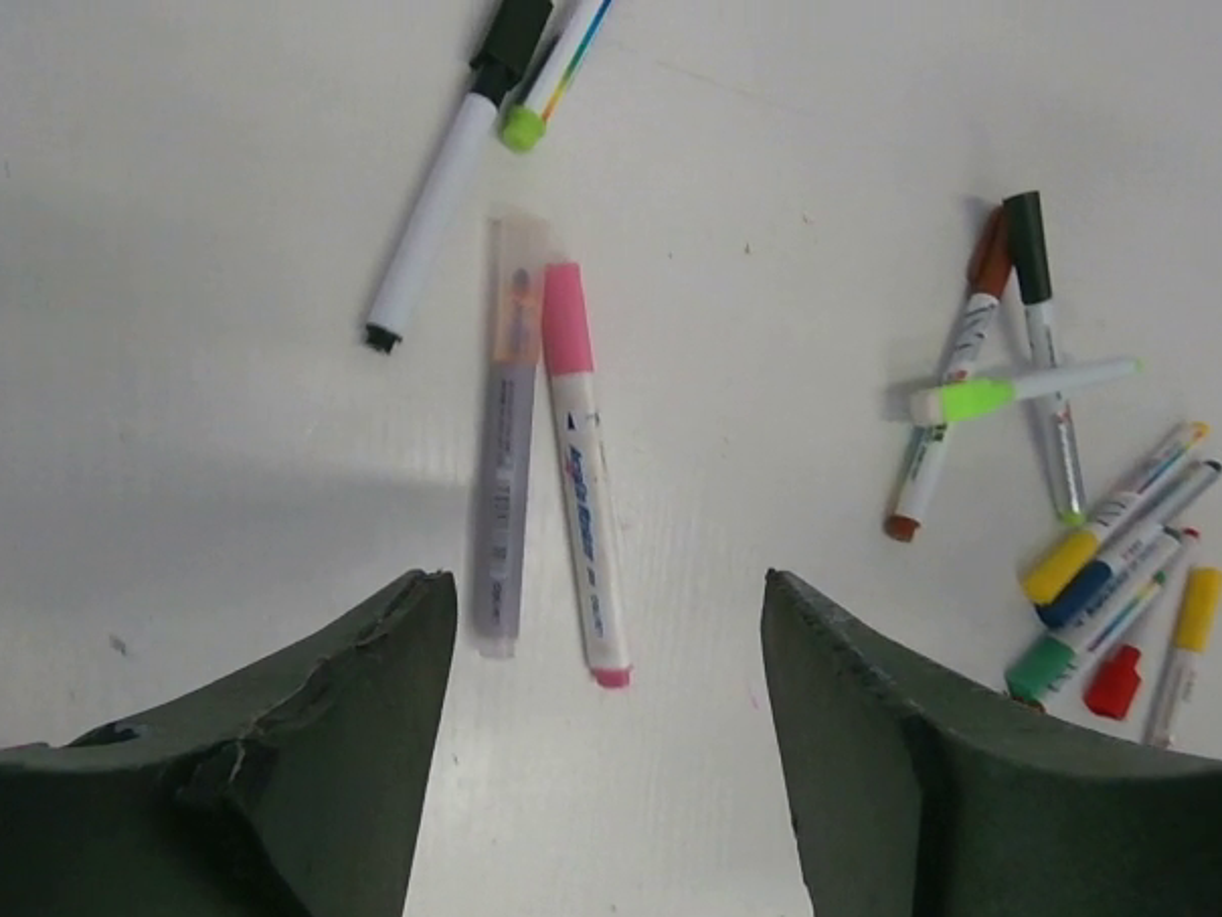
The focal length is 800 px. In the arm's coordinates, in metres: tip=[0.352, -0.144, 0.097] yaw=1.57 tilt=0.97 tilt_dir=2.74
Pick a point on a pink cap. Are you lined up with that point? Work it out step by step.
Pink cap: at (569, 355)
Where the gripper would land if lowered straight down: (474, 558)
Offset right in the picture ≈ 0.025 m
Offset up in the picture ≈ 0.056 m
Picture right, in the arm's axes = (cos(yaw), sin(yaw)) = (cos(1.57), sin(1.57)) = (0.001, 1.000)
Picture up, in the arm's axes = (-sin(yaw), cos(yaw)) = (-1.000, 0.001)
Move = offset right × picture right + offset up × picture up = 0.025 × (0.001, 1.000) + 0.056 × (-1.000, 0.001) = (-0.056, 0.025) m
Target = tip + move = (0.352, -0.144) + (-0.056, 0.025) = (0.296, -0.119) m
Distance to move = √((-0.056)² + 0.025²) = 0.061 m
Lined up (within 0.02 m)? 0.061 ≥ 0.02, so no
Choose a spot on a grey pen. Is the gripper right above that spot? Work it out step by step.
Grey pen: at (518, 233)
Where the gripper would land if lowered straight down: (474, 558)
Offset right in the picture ≈ 0.011 m
Offset up in the picture ≈ 0.088 m
Picture right, in the arm's axes = (cos(yaw), sin(yaw)) = (cos(1.57), sin(1.57)) = (0.001, 1.000)
Picture up, in the arm's axes = (-sin(yaw), cos(yaw)) = (-1.000, 0.001)
Move = offset right × picture right + offset up × picture up = 0.011 × (0.001, 1.000) + 0.088 × (-1.000, 0.001) = (-0.088, 0.011) m
Target = tip + move = (0.352, -0.144) + (-0.088, 0.011) = (0.264, -0.133) m
Distance to move = √((-0.088)² + 0.011²) = 0.089 m
Lined up (within 0.02 m)? 0.089 ≥ 0.02, so no
